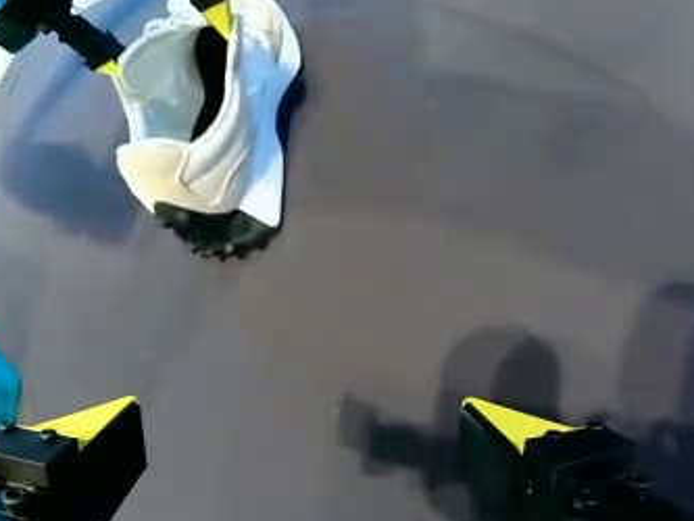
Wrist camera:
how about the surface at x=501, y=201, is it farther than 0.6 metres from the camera No.
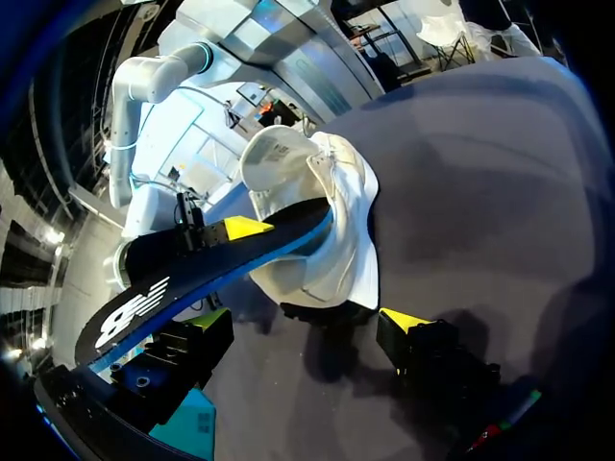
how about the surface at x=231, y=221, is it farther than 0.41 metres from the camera No.
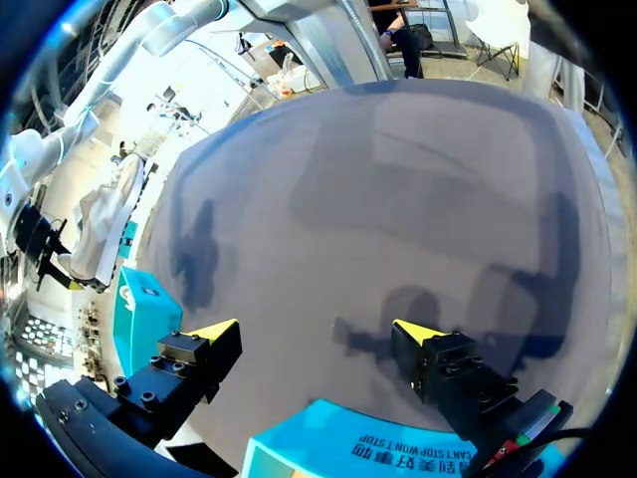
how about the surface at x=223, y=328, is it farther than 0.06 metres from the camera Yes.
